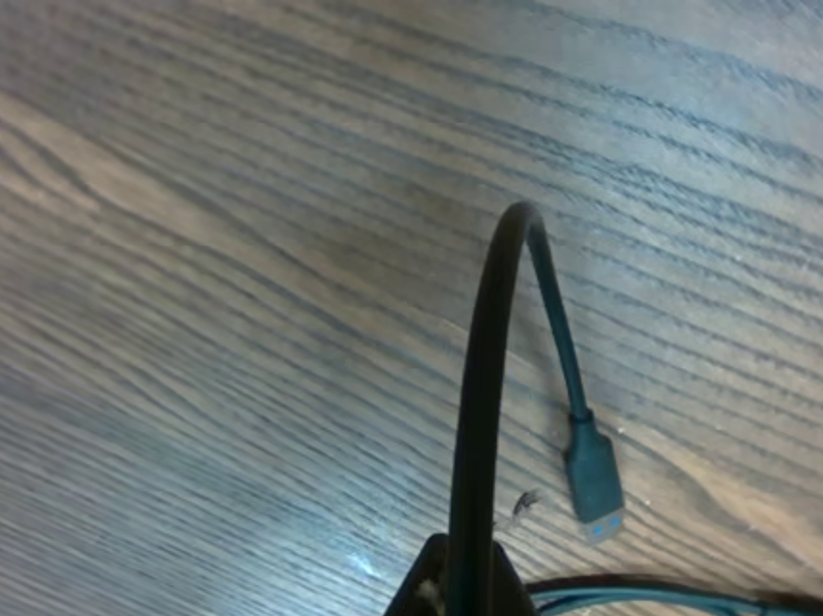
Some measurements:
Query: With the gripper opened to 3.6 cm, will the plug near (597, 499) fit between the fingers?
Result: Yes.
